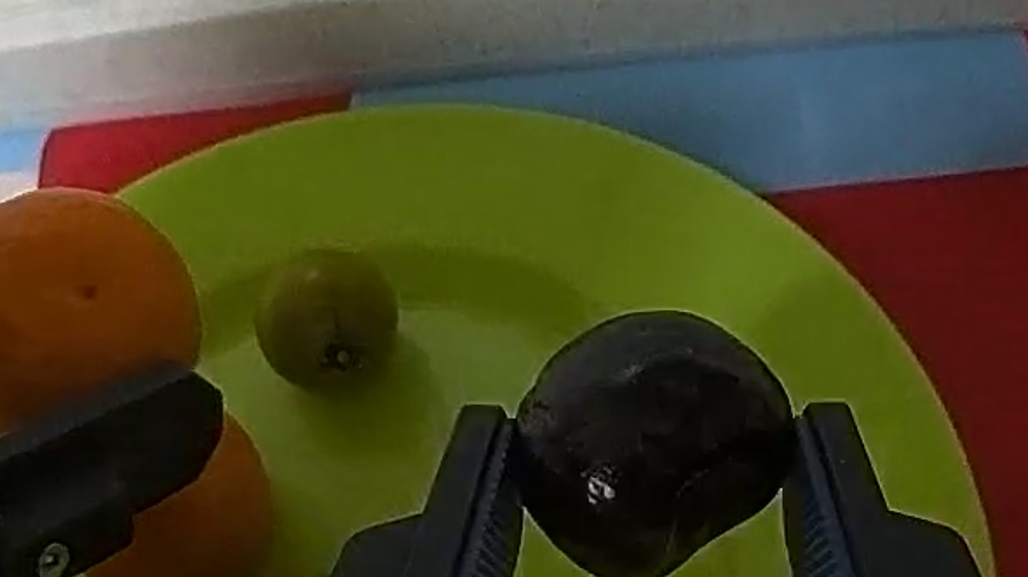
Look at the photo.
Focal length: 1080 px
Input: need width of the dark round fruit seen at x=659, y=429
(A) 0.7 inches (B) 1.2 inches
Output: (B)
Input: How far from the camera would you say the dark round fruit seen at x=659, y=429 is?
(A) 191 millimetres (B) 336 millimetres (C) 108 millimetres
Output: (C)
